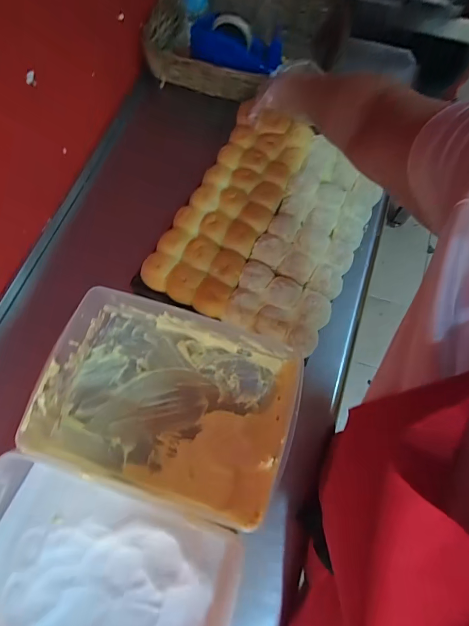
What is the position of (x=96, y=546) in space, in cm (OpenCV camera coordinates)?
(-18.1, 30.5, 46.6)

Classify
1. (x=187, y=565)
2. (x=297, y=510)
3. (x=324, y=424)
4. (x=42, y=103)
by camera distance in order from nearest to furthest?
(x=187, y=565) < (x=297, y=510) < (x=324, y=424) < (x=42, y=103)

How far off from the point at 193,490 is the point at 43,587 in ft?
0.701

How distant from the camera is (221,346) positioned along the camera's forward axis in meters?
0.600

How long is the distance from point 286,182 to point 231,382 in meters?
0.370

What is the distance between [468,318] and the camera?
9.07 inches

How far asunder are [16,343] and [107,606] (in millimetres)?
556

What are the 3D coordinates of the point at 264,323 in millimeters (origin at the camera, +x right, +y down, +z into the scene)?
(47, 16, 556)

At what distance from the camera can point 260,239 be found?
0.619 meters

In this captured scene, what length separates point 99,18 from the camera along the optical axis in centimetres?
72.1

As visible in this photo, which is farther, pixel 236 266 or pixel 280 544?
pixel 236 266

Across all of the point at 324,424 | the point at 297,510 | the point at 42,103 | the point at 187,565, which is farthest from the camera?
the point at 42,103

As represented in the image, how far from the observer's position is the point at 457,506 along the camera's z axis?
19.5 cm

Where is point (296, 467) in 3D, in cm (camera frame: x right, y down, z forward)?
(9.7, 24.4, 56.3)

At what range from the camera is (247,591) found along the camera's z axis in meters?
0.467

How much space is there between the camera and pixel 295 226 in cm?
63.2

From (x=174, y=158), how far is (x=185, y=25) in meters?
0.414

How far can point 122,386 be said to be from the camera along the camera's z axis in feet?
1.884

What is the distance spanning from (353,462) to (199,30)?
2.868 feet

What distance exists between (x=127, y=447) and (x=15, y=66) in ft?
2.232

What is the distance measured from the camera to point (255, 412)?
56.0cm

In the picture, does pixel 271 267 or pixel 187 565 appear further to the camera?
pixel 271 267
